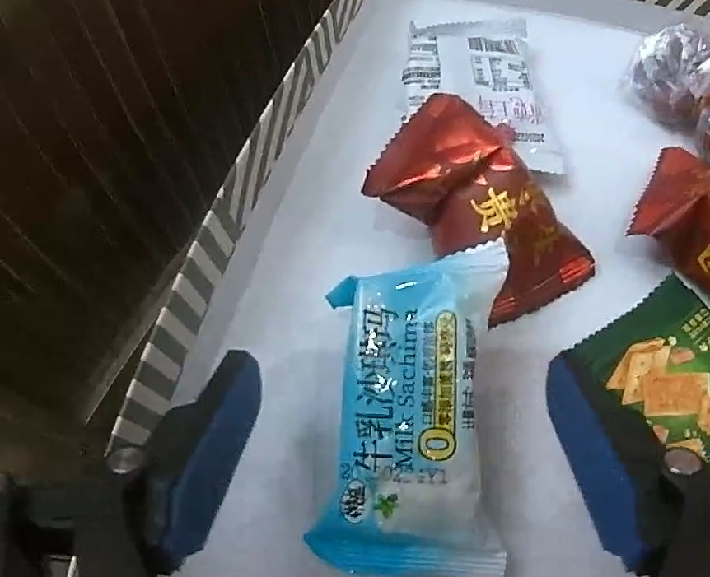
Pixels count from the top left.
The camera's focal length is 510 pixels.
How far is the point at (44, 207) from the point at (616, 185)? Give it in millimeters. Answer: Close to 311 millimetres.
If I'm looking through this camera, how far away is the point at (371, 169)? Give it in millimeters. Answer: It's about 145 millimetres away.
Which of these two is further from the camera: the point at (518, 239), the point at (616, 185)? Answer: The point at (616, 185) sits farther back.
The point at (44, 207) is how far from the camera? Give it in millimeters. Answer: Maybe 271 millimetres.
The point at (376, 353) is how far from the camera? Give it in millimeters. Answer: 118 millimetres.
